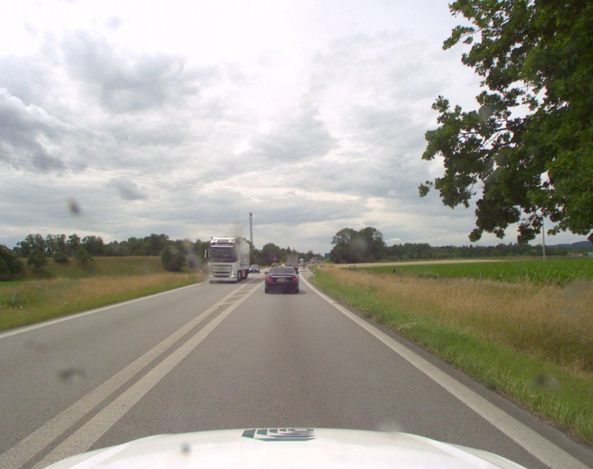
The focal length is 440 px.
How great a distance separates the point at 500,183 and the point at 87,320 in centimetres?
1080

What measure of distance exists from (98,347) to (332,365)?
4.50 meters

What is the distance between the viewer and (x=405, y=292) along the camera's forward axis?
20.3 meters

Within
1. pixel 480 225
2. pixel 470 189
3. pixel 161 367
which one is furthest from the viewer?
pixel 480 225

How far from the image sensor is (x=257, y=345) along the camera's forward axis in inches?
312

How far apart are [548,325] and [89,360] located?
8.66 meters

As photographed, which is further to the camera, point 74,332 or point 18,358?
point 74,332

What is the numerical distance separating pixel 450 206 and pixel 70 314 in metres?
11.6

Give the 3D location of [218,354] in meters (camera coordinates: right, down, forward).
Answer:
(-1.32, 1.99, 7.12)

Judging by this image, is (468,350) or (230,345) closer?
(468,350)

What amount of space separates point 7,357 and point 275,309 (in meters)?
8.48

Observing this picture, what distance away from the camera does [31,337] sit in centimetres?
907

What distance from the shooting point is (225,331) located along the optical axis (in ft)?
31.8

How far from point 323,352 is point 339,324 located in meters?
3.48

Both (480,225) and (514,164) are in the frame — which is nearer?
(514,164)

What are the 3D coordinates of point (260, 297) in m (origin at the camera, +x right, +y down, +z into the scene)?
(-1.69, 2.84, 19.54)

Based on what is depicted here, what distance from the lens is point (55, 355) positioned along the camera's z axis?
7130mm

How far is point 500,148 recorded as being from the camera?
812cm

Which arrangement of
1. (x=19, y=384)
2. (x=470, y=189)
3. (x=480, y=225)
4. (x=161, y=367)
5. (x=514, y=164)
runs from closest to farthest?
(x=19, y=384), (x=161, y=367), (x=514, y=164), (x=470, y=189), (x=480, y=225)

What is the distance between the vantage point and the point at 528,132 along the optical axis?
7971 mm

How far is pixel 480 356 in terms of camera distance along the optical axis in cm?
616

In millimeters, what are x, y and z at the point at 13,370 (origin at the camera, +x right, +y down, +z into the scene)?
(-4268, 2020, 6252)

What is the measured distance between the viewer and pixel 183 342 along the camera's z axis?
27.1ft
